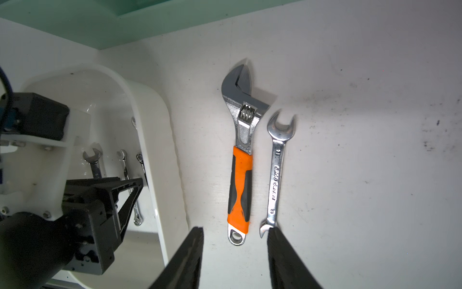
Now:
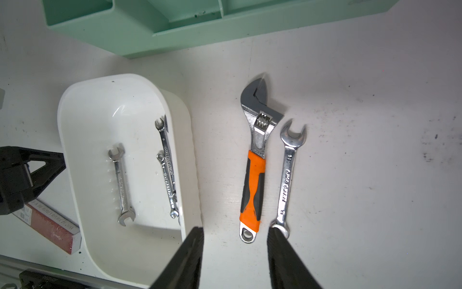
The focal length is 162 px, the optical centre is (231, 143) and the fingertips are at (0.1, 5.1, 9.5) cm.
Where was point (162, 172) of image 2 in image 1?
[143, 173]
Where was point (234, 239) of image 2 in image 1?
[223, 241]
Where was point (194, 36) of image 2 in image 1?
[164, 17]
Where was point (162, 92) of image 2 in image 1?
[130, 85]
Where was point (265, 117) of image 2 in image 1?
[250, 109]
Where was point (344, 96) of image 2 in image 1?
[336, 81]
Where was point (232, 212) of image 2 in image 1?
[220, 213]
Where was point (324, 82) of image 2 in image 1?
[313, 67]
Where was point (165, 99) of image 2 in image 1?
[132, 92]
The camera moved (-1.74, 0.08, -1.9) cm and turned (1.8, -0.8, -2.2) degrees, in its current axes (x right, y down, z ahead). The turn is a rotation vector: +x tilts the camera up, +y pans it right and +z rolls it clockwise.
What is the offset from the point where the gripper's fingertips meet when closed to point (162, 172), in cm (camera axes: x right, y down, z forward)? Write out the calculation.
Match in image 1: (143, 173)
Lens distortion: small
Without the rotation = (143, 173) rotated by (-1.8, 0.8, 2.2) degrees = (144, 175)
Shift in x = 144 - 162 = -18 px
Pixels from centre = 144 - 231 = -87 px
Depth = (focal length * move right - pixels from centre * move ahead) / shift = (162 * (-1.74) - (-87) * (-1.9)) / (-18) = (-281.88 - 165.3) / (-18) = -447.18 / (-18) = 24.8 cm
Right of the camera ~ -10.5 cm
Down from the camera ~ 4.1 cm
Offset = (right, down, depth) - fingertips = (-10.5, 4.1, 24.8) - (0.1, 5.1, 9.5) = (-10.6, -1.0, 15.3) cm
Would closing now pinch that exact spot? no
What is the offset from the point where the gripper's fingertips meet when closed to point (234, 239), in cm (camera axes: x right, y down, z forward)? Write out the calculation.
Match in image 1: (223, 241)
Lens distortion: small
Without the rotation = (223, 241) rotated by (-1.8, 0.8, 2.2) degrees = (221, 248)
Shift in x = 221 - 234 = -13 px
Pixels from centre = 221 - 231 = -10 px
Depth = (focal length * move right - pixels from centre * move ahead) / shift = (162 * (-1.74) - (-10) * (-1.9)) / (-13) = (-281.88 - 19) / (-13) = -300.88 / (-13) = 23.1 cm
Right of the camera ~ 0.4 cm
Down from the camera ~ 12.7 cm
Offset = (right, down, depth) - fingertips = (0.4, 12.7, 23.1) - (0.1, 5.1, 9.5) = (0.3, 7.6, 13.6) cm
Would closing now pinch that exact spot? no
